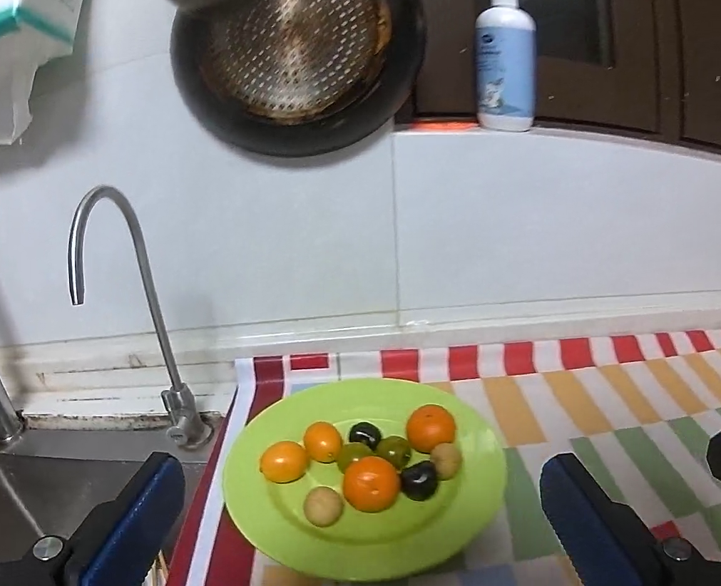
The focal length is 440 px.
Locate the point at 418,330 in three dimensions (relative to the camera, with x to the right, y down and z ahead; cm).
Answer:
(6.2, 3.9, 46.3)

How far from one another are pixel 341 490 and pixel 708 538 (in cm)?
28.8

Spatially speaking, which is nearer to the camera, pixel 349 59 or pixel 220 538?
pixel 220 538

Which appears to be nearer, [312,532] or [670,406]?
[312,532]

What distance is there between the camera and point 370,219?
42.6cm

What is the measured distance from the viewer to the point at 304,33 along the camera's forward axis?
1.029ft

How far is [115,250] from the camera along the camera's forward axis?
1.374 feet

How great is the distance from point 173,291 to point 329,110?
249mm

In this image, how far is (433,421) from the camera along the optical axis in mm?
330

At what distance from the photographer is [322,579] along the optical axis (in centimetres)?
23.8

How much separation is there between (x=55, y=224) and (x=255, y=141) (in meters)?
0.254

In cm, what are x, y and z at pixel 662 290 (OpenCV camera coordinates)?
(39.1, -1.2, 47.4)

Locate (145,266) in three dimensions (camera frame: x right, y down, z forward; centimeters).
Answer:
(-17.6, -2.4, 33.1)

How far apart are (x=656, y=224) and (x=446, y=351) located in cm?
30.4

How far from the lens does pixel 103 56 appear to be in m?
0.337

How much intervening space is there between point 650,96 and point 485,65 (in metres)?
0.259

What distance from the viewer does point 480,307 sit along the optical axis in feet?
1.537

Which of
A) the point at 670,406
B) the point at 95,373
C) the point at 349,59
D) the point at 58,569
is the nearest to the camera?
the point at 58,569

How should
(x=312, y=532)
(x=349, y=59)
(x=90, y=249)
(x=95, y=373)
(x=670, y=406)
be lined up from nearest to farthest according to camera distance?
(x=312, y=532), (x=349, y=59), (x=670, y=406), (x=90, y=249), (x=95, y=373)

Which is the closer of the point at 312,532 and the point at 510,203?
the point at 312,532

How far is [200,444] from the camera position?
0.390 m

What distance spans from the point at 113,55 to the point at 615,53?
0.566 metres

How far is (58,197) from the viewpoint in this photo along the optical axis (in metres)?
0.389
